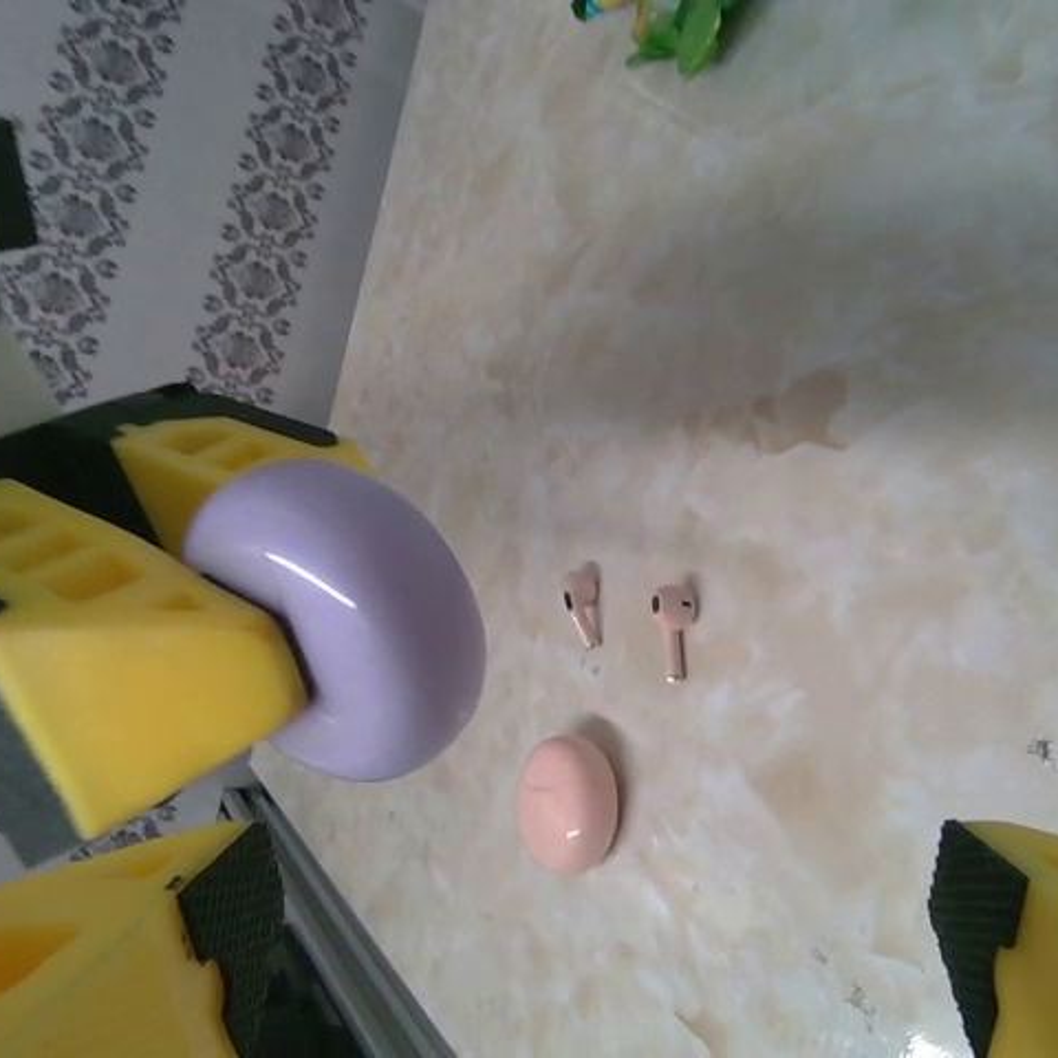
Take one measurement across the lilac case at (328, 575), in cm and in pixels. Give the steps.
Physical size ≈ 4.5 cm
Edges: (275, 463), (419, 765)
Size in the image = √((419 − 275)² + (765 − 463)²) = 335 px
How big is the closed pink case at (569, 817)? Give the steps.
Physical size ≈ 4.8 cm
Edges: (563, 736), (574, 874)
Size in the image = √((574 − 563)² + (874 − 736)²) = 138 px
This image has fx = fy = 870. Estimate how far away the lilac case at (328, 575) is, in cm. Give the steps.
Depth = focal length × physical size / size in the image = 870 × 4.5 / 335 = 11.7 cm
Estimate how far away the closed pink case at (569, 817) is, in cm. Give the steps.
Depth = focal length × physical size / size in the image = 870 × 4.8 / 138 = 30.3 cm
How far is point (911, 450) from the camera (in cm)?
24.0
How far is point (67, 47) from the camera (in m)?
0.627
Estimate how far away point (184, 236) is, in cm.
68.2
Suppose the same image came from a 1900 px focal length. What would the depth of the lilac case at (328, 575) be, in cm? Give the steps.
Depth = focal length × physical size / size in the image = 1900 × 4.5 / 335 = 25.5 cm
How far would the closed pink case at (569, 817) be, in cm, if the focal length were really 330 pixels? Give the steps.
Depth = focal length × physical size / size in the image = 330 × 4.8 / 138 = 11.5 cm
